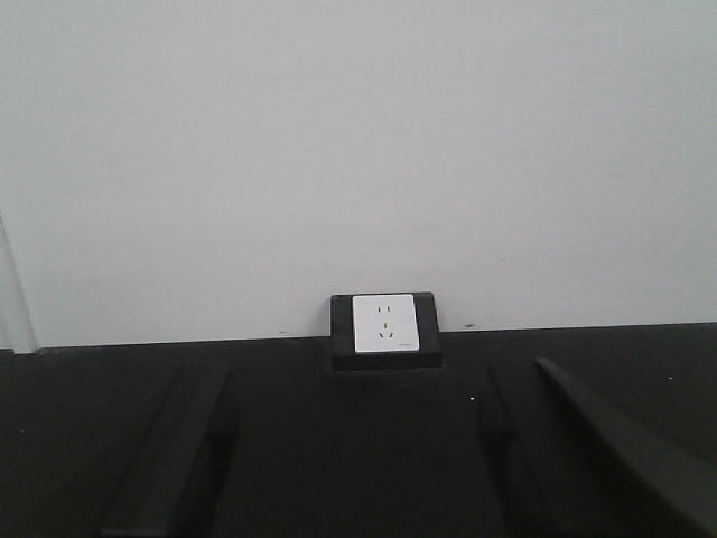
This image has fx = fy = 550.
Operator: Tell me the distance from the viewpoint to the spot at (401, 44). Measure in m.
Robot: About 0.665 meters
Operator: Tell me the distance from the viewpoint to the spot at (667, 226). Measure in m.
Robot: About 0.773 meters
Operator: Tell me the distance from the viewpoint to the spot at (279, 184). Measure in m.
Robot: About 0.724 meters
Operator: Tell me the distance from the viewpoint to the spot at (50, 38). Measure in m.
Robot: About 0.646 meters
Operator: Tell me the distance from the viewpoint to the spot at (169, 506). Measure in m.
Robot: About 0.075 meters
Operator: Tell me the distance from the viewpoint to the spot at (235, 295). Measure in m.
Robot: About 0.785 meters
